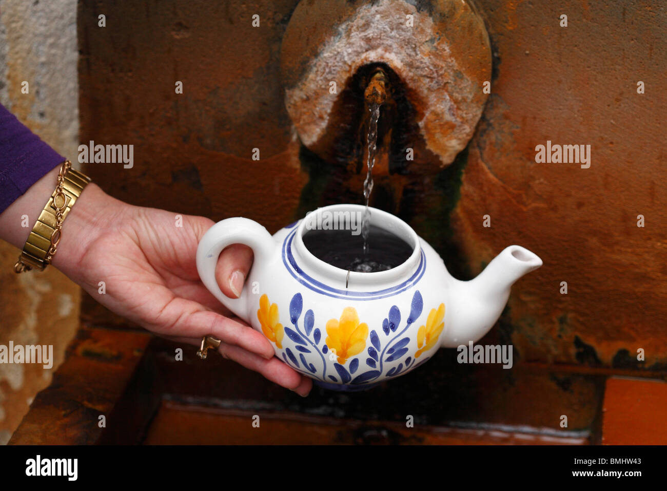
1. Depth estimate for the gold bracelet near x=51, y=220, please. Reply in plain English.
About 59.1 cm.
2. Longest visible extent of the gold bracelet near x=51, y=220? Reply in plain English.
Looks like 6.9 cm.
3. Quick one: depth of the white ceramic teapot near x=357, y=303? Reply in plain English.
51.8 cm.
